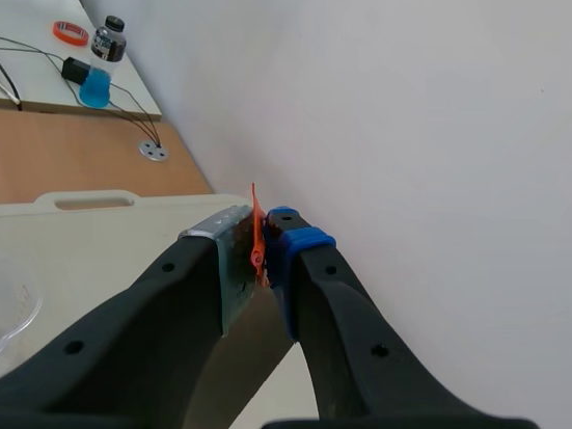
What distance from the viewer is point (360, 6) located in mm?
686

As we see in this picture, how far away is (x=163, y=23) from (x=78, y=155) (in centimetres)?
47.7

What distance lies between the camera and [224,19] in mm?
939

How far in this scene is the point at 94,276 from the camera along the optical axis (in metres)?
0.476

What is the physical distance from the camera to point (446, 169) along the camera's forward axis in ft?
2.029

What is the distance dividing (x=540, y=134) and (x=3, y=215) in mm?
671

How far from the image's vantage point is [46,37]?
3.643 feet

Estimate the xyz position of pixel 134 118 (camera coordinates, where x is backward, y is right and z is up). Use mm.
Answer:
(-1079, -398, 251)

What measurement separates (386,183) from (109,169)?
0.601m

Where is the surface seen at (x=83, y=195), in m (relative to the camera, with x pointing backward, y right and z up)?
(-0.561, -0.276, 0.025)

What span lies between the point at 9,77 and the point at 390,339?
3.697 ft

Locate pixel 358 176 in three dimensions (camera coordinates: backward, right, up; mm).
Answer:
(-734, 132, 70)

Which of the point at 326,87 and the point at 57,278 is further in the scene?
the point at 326,87

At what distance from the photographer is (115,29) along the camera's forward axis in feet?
3.002

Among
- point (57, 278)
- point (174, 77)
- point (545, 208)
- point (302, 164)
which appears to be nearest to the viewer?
point (57, 278)

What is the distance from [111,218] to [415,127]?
18.63 inches

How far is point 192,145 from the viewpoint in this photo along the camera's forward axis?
1.093 metres

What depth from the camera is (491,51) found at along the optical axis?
0.552 meters

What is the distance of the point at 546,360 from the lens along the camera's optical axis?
0.548 metres

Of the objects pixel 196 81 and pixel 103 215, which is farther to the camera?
pixel 196 81

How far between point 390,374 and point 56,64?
1.227m

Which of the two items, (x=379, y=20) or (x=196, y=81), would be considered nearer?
(x=379, y=20)

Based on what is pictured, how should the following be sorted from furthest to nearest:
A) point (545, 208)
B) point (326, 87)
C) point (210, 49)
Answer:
point (210, 49)
point (326, 87)
point (545, 208)
